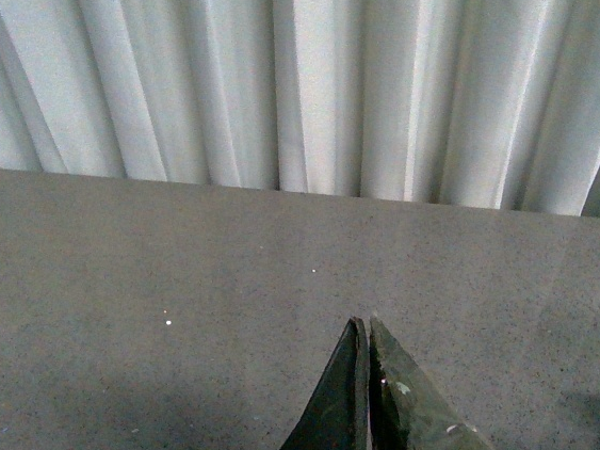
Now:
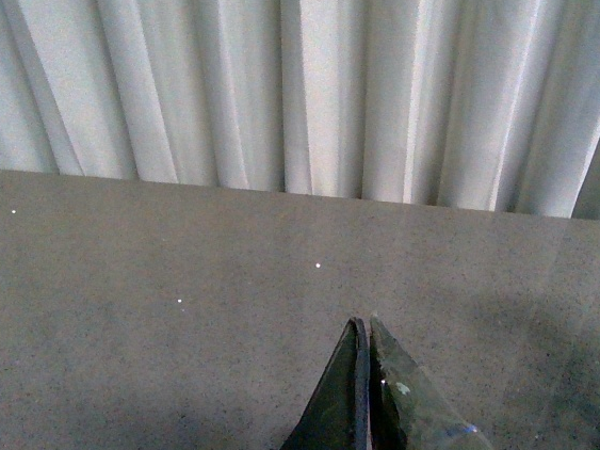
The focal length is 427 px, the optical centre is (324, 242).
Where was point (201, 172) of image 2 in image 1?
[192, 169]
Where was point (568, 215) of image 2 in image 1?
[578, 214]
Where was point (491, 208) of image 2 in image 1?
[497, 206]
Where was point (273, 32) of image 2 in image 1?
[264, 21]
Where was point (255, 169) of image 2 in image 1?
[247, 166]
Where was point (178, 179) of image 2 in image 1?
[167, 177]
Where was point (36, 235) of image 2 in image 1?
[17, 239]
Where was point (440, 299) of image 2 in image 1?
[444, 307]
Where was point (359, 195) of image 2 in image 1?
[357, 193]
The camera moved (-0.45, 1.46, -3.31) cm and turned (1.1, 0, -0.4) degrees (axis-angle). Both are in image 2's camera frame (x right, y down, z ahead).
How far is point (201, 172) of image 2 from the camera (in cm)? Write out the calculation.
In image 1: (192, 169)
Lens distortion: small
Corrected for the turn = (192, 169) rotated by (-1.1, 0, 0.4) degrees = (193, 176)
Disparity in x = 193 − 201 = -8 px, too small to triangulate
Estimated depth ≈ 75.9 cm
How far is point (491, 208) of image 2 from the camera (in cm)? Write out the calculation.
In image 1: (497, 206)
Lens distortion: small
Corrected for the turn = (497, 206) rotated by (-1.1, 0, 0.4) degrees = (497, 215)
Disparity in y = 215 − 208 = 7 px, too small to triangulate
Estimated depth ≈ 69.8 cm
